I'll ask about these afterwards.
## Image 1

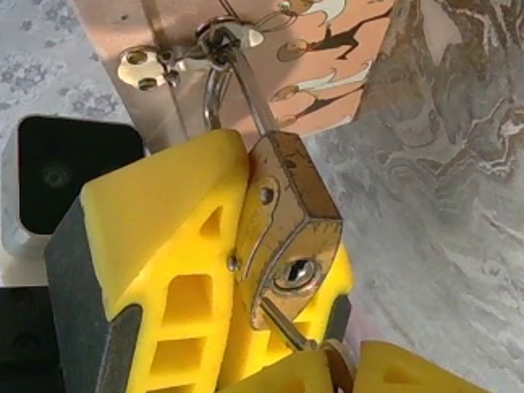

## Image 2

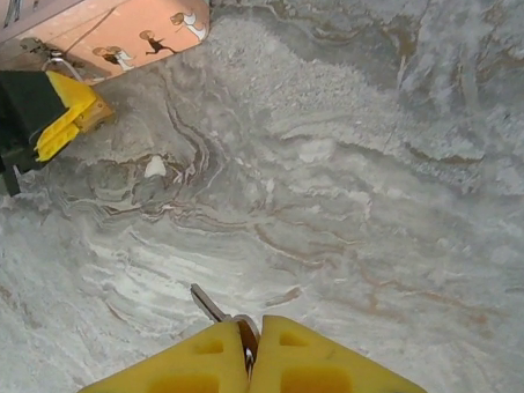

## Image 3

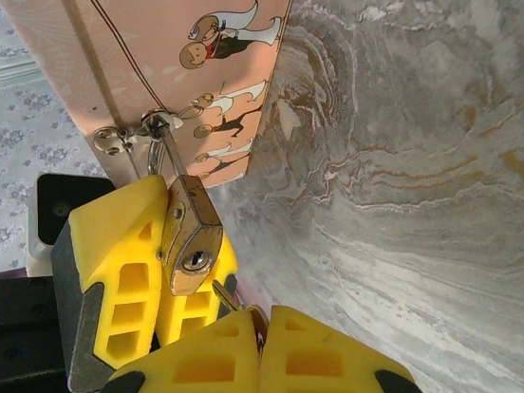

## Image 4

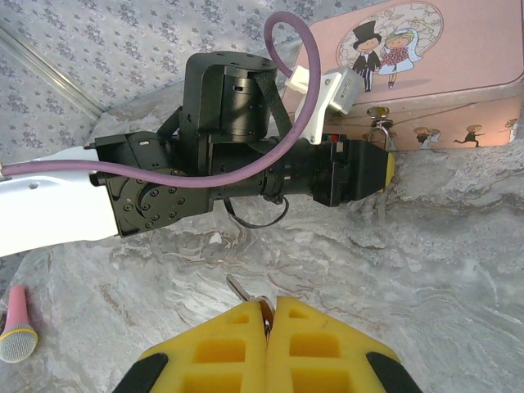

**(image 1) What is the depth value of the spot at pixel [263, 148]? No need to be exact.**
12 cm

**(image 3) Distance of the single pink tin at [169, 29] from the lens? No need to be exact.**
12 cm

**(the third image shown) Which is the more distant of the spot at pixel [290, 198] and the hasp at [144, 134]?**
the spot at pixel [290, 198]

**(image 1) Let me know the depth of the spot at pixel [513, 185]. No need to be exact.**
15 cm

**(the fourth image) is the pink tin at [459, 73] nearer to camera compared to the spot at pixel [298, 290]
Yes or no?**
yes

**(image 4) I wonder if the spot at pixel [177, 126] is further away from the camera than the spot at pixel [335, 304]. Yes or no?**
no

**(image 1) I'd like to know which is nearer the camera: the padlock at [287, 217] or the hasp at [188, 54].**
the padlock

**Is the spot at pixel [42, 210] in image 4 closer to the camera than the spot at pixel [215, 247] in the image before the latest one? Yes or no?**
no

